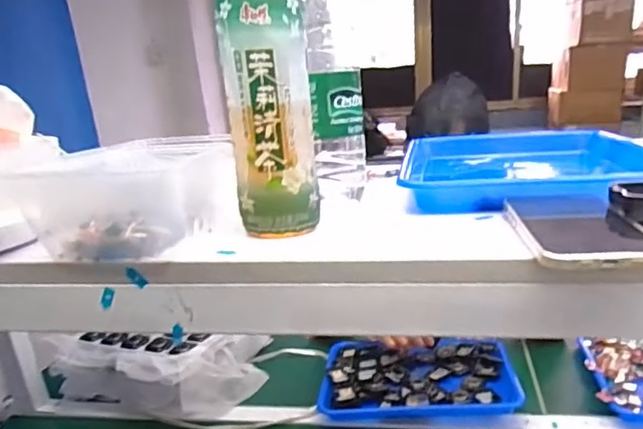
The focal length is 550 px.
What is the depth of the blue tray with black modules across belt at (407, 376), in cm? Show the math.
Endpoints: (316, 402), (523, 390)
Physical size ≈ 37.3 cm
Size in the image = √((523 - 316)² + (402 - 390)²) = 207 px
Depth = focal length · physical size / size in the image = 550 · 37.3 / 207 = 99.1 cm
